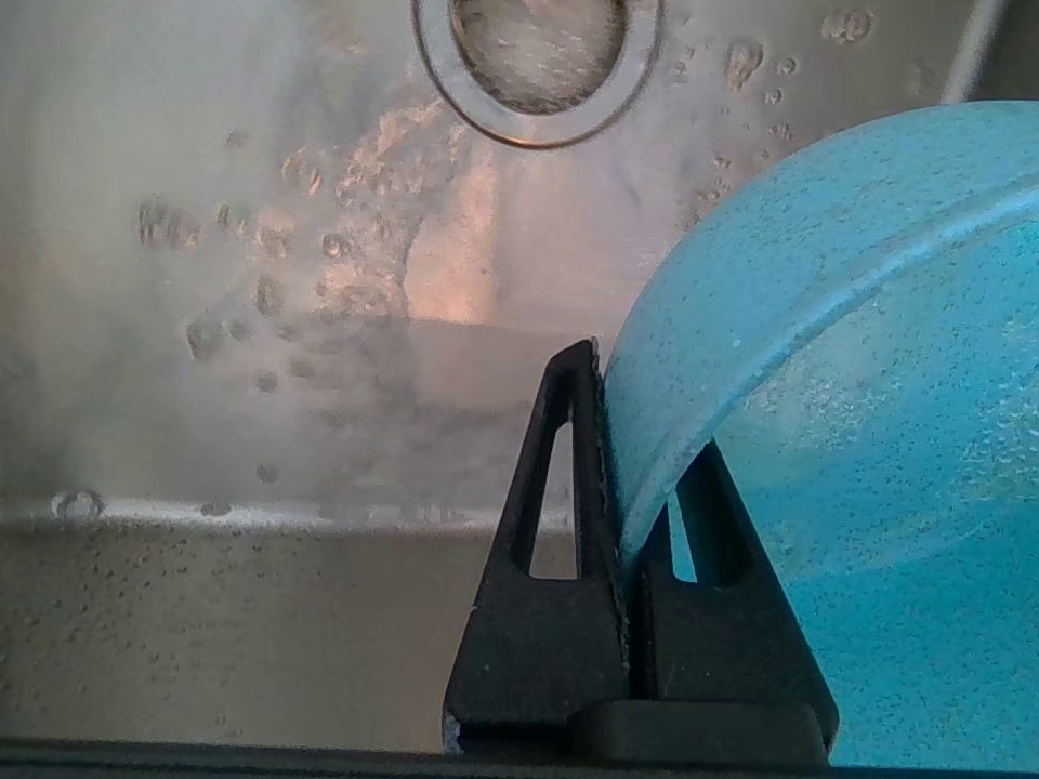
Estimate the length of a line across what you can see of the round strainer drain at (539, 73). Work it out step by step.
Real size ≈ 10.4 cm
Edge pixels: (431, 73), (646, 73)
Size in the image = 646 - 431 = 215 px
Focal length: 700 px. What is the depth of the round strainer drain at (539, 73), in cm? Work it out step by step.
Distance from the camera = focal length * real size / size in the image = 700 * 10.4 / 215 = 33.9 cm
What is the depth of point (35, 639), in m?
0.283
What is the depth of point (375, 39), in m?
0.302
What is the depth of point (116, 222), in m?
0.300
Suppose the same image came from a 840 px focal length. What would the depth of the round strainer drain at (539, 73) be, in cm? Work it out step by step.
Distance from the camera = focal length * real size / size in the image = 840 * 10.4 / 215 = 40.6 cm
